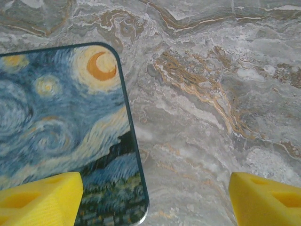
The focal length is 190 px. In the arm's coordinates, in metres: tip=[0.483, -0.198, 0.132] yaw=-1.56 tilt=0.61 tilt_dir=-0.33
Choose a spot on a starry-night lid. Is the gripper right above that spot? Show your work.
Starry-night lid: pixel (56, 127)
Going straight down, the gripper lands at: (142, 169)
Gap right in the image ≈ -0.056 m
Gap up in the image ≈ 0.028 m
Image right, in the arm's axes = (cos(yaw), sin(yaw)) = (cos(-1.56), sin(-1.56)) = (0.011, -1.000)
Image up, in the arm's axes = (-sin(yaw), cos(yaw)) = (1.000, 0.011)
Move = gap right * image right + gap up * image up = -0.056 * (0.011, -1.000) + 0.028 * (1.000, 0.011) = (0.027, 0.056) m
New position = tip + move = (0.483, -0.198) + (0.027, 0.056) = (0.510, -0.142) m
Distance to move = sqrt(0.027^2 + 0.056^2) = 0.062 m
Lined up (within 0.02 m)? 0.062 >= 0.02, so no
